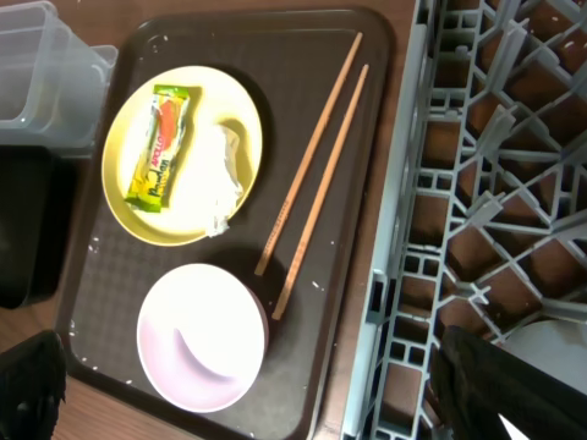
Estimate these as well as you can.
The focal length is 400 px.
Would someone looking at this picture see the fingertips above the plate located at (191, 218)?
No.
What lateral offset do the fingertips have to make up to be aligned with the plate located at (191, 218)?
To line the gripper up with the plate located at (191, 218), it needs to move 54 mm to the left.
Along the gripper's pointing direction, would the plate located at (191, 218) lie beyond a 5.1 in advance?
yes
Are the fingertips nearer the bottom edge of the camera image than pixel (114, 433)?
No.
